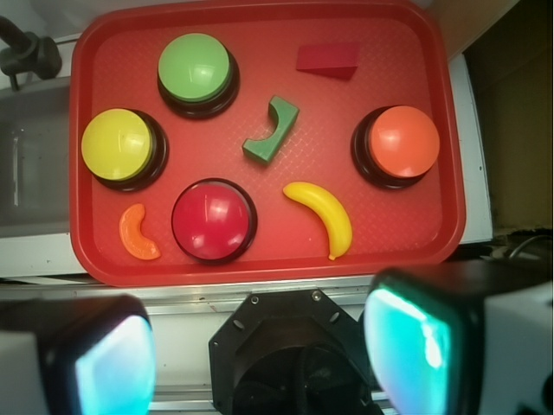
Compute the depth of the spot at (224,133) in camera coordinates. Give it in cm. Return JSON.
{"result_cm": 31.0}
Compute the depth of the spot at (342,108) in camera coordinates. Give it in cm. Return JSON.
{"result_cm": 31.4}
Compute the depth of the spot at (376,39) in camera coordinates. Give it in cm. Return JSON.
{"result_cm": 32.1}
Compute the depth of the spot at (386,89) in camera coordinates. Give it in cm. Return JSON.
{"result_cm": 31.6}
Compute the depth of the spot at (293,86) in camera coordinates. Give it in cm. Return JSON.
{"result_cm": 31.5}
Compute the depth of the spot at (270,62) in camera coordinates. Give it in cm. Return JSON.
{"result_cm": 31.6}
